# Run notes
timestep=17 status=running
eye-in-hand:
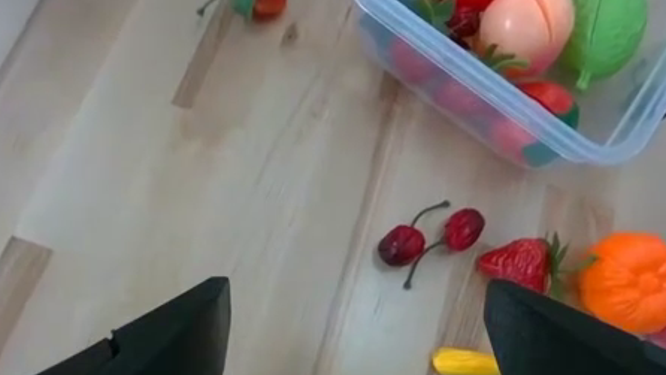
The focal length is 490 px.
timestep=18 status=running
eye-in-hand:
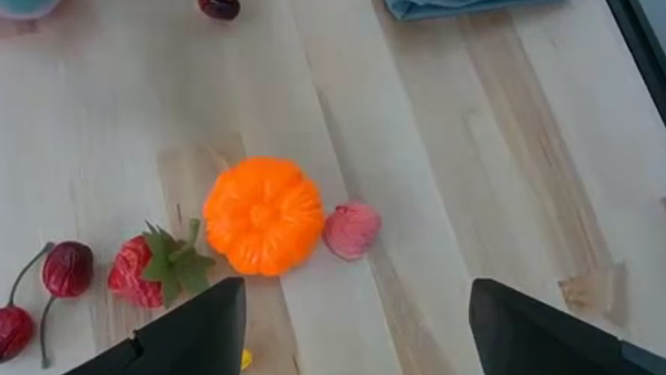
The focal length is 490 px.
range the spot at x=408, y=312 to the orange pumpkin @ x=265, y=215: 8.7 centimeters
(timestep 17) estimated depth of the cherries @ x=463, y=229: 25.4 centimeters
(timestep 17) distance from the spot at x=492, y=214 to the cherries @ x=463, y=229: 3.1 centimeters
